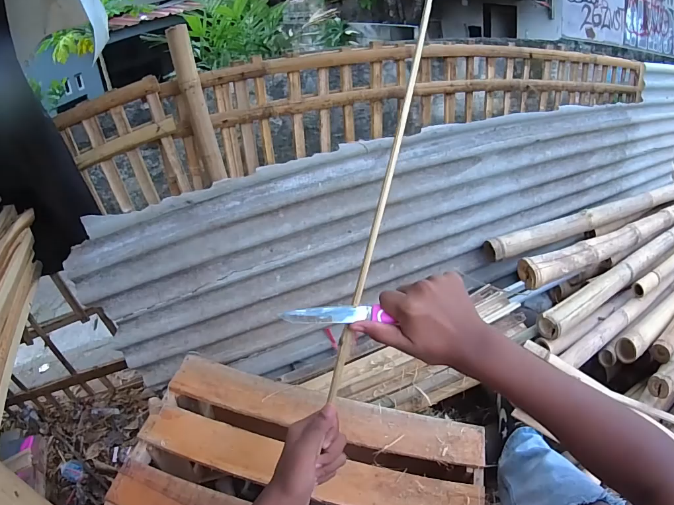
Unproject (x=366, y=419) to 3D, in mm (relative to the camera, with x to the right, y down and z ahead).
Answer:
(53, 289, 665)

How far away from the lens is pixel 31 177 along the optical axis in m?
0.752

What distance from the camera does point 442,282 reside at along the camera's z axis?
0.382 m

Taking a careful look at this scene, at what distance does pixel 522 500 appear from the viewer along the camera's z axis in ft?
1.592

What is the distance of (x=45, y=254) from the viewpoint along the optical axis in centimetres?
90.5

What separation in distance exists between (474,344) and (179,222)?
73.8cm

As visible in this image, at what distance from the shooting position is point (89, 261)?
32.80 inches

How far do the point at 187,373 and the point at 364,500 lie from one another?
385 millimetres

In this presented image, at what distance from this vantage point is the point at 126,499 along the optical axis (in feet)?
1.510

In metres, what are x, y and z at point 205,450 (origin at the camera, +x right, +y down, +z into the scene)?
(-0.207, 0.311, 0.563)

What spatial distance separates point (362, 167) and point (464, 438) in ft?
2.148

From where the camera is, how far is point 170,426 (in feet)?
1.894

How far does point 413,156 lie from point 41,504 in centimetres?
103.0

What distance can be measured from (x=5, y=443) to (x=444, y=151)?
1.181 meters

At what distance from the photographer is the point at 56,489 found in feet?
2.913

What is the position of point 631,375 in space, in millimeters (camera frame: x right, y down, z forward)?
(843, 330, 889)

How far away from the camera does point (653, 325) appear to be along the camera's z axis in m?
0.824
